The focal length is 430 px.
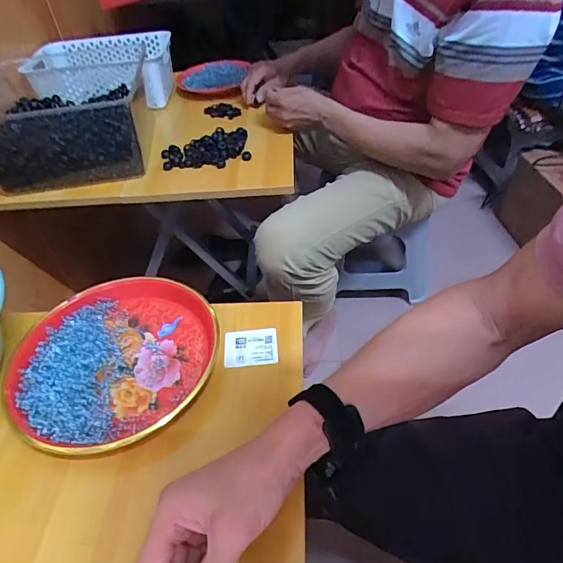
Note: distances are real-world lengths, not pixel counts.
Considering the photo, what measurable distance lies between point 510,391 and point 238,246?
841 mm

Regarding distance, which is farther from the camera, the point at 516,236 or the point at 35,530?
the point at 516,236

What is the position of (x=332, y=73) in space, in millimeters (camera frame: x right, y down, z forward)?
(124, -499, 1040)

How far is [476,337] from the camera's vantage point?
37.9cm

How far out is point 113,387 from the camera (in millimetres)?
449

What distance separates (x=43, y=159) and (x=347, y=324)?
724mm

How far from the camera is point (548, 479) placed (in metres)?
0.48

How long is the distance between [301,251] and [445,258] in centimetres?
95.3

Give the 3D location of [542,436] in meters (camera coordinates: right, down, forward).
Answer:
(0.301, 0.179, 0.500)

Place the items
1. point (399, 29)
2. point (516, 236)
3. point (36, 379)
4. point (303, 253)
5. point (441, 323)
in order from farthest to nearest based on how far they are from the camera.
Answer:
point (516, 236) > point (399, 29) > point (303, 253) > point (36, 379) > point (441, 323)

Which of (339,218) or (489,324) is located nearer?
(489,324)

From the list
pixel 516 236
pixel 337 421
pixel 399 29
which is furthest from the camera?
pixel 516 236

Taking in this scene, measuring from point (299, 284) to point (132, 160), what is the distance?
1.132 ft

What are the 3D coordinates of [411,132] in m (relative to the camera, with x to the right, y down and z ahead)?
(0.207, -0.237, 0.691)

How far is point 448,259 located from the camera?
1.47 m

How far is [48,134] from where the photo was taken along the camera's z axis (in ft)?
2.27

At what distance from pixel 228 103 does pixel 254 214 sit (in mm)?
350

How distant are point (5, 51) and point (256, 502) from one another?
0.90 m

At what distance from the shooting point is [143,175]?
0.75 metres

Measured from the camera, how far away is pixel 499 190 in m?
1.34

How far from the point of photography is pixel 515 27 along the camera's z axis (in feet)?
1.97

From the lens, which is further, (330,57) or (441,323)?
(330,57)

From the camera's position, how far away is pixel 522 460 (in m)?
0.50
